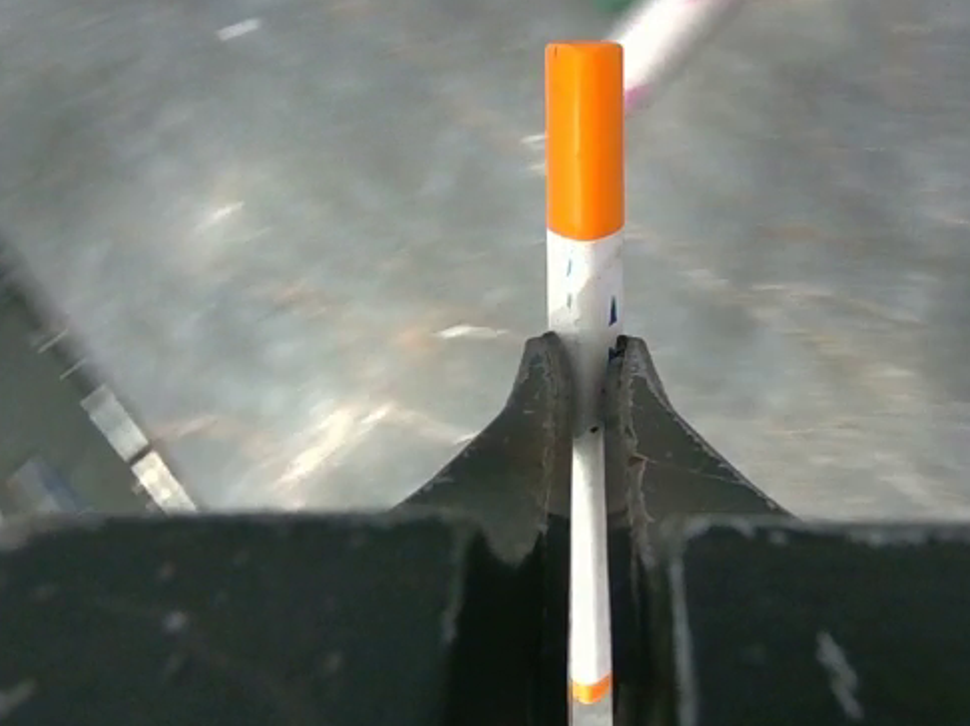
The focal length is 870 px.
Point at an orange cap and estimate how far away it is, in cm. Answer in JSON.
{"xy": [583, 166], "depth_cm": 13.4}
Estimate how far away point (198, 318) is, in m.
0.294
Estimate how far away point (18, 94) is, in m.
0.306
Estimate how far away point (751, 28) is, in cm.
18.9
